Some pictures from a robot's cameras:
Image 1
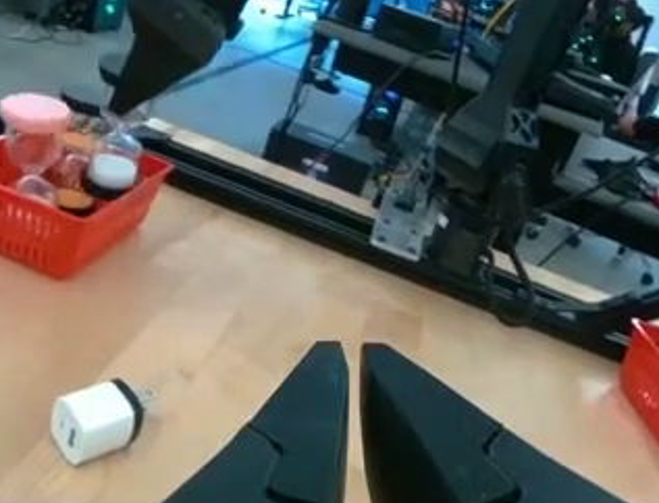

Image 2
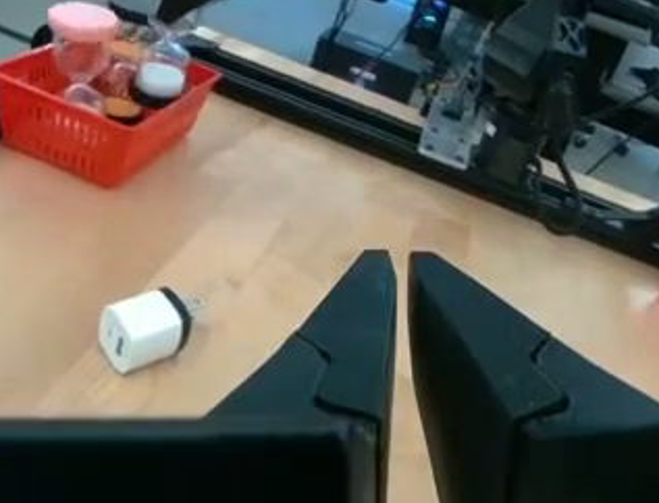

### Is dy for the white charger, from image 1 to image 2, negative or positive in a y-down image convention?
Negative

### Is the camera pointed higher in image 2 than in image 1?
No

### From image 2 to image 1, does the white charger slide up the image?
No

